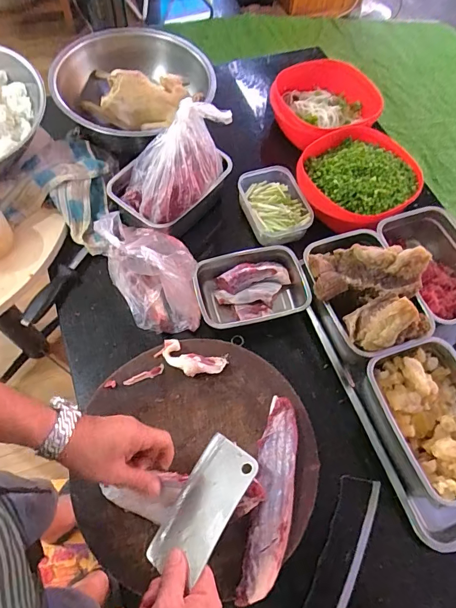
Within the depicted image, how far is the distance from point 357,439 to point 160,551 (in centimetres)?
32.1

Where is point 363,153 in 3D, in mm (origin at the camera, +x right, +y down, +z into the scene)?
(256, -284, 760)

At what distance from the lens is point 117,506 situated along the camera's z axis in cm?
52.0

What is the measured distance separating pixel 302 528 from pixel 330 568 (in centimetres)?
6.9

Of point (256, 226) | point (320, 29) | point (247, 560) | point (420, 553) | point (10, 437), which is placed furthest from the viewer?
point (320, 29)

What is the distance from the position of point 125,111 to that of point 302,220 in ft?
1.359

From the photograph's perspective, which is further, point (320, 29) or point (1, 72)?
point (320, 29)

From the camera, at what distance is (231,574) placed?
0.485 m

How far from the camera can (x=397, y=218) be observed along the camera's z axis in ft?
2.335

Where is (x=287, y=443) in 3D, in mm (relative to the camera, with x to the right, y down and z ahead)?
(80, 189, 544)

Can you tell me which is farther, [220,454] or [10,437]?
[220,454]

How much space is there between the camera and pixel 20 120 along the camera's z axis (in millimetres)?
740

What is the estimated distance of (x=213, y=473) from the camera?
504 mm

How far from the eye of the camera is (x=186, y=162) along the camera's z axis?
653 mm

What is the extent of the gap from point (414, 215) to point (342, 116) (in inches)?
12.36

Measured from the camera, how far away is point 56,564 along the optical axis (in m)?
1.056

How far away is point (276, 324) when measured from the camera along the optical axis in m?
0.689

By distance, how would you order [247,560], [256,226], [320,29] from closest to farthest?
[247,560] → [256,226] → [320,29]

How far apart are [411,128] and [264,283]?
6.147ft

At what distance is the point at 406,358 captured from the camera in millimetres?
589

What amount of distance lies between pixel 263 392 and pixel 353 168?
0.446 m

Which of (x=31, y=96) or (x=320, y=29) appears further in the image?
(x=320, y=29)

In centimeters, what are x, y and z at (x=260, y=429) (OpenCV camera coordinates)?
(4.6, 17.9, 57.1)
